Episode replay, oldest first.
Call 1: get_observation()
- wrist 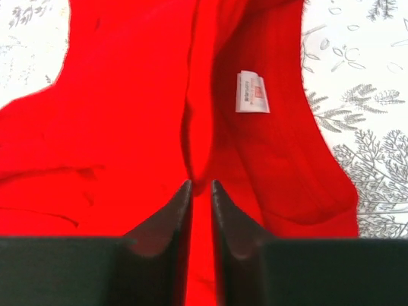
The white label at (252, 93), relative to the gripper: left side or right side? right
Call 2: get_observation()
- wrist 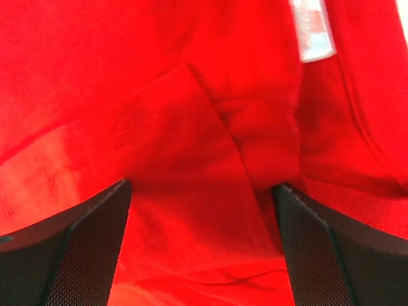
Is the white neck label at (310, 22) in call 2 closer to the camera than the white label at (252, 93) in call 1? yes
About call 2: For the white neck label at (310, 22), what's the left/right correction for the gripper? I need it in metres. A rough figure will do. right by 0.04 meters
